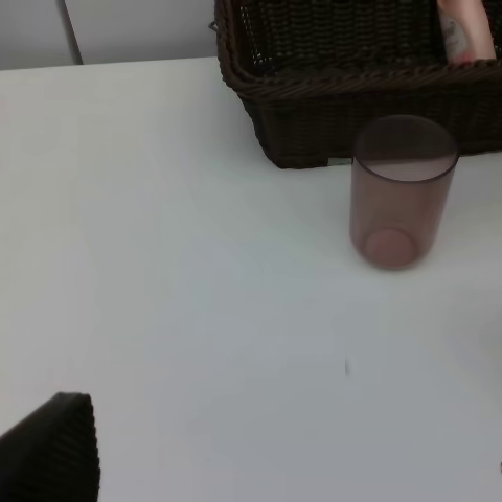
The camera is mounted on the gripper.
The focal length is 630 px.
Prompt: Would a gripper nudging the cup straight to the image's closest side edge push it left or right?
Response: right

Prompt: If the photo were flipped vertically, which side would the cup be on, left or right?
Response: right

